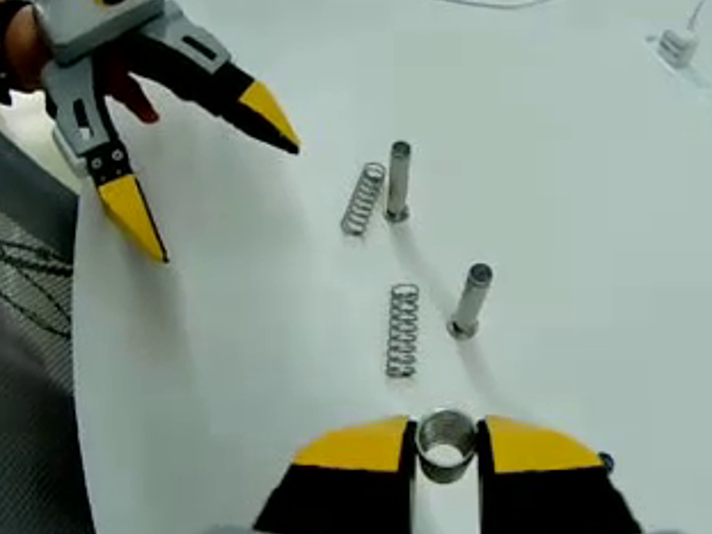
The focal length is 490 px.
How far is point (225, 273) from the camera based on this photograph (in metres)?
0.289

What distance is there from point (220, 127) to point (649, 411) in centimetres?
35.6

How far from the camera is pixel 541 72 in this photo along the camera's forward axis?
0.392 meters

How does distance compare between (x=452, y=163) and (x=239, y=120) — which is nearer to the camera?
(x=239, y=120)

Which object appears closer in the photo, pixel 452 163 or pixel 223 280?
pixel 223 280

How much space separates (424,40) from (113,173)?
32.3 centimetres

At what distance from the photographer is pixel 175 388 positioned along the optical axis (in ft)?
0.823

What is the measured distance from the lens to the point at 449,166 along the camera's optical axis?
33.1 cm

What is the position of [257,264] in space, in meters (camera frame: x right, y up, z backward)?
(-0.060, 0.000, -0.292)

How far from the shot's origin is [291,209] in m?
0.314

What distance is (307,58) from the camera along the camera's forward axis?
40.6 cm

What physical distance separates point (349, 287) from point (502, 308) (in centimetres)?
9.0

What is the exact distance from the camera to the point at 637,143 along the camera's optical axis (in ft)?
1.121

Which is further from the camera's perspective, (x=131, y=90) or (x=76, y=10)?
(x=131, y=90)

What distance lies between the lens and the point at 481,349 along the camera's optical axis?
0.258 meters

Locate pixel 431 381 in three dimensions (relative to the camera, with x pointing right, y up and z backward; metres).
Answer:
(0.038, -0.061, -0.250)

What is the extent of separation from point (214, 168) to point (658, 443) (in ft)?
1.106
